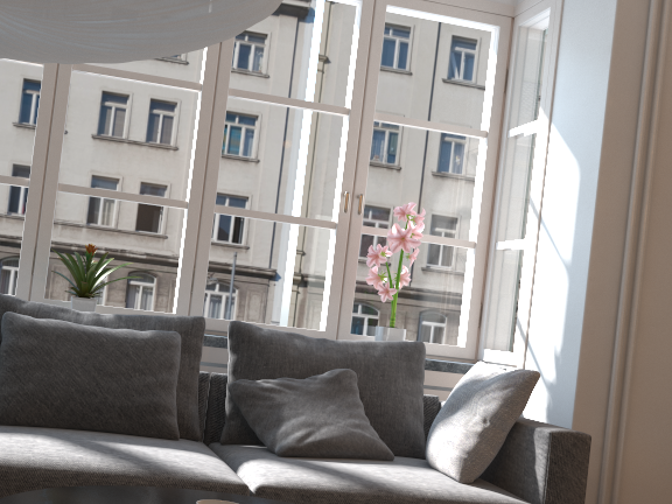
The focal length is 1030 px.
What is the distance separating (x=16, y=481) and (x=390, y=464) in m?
1.32

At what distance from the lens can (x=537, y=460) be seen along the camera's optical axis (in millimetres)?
3382

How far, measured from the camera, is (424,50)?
55514 mm

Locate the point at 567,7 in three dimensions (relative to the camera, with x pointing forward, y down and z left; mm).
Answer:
(4507, -1043, -987)

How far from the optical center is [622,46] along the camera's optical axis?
13.5 ft

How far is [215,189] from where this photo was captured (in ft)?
15.1

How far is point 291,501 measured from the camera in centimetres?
308

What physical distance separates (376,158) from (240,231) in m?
8.79

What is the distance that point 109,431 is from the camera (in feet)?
11.7

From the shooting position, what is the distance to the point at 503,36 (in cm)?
501

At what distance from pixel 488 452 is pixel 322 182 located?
52.3 metres

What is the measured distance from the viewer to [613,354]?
4036mm

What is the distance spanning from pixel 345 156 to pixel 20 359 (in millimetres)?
1860

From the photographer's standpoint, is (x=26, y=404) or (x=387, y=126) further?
(x=387, y=126)

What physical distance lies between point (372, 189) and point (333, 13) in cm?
977

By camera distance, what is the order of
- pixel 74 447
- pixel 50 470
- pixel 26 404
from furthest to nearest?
pixel 26 404 > pixel 74 447 > pixel 50 470

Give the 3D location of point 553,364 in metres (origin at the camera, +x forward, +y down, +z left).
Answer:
(4.19, 0.46, -0.88)

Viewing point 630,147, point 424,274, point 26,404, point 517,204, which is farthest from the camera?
point 424,274

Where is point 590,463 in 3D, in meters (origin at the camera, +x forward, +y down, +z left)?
(3.99, 0.82, -0.98)

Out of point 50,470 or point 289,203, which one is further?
point 289,203

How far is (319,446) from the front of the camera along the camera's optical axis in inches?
140

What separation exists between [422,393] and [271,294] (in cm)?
5346

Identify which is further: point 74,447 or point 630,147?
point 630,147
